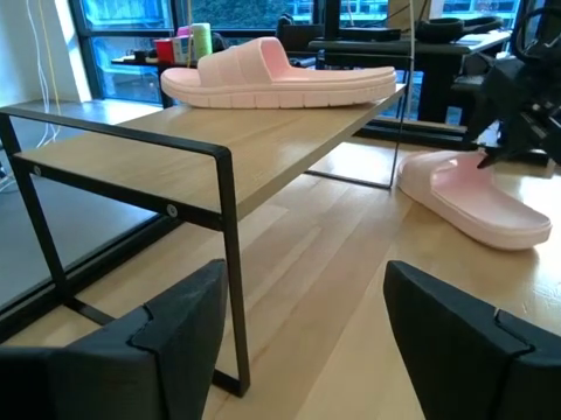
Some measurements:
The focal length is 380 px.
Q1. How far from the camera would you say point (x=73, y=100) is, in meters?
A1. about 4.34 metres

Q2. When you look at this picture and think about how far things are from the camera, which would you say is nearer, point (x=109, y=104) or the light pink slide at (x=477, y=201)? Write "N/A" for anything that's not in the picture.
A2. the light pink slide at (x=477, y=201)

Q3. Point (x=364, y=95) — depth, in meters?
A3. about 0.37 metres

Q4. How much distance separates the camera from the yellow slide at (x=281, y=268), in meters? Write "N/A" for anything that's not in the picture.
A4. N/A

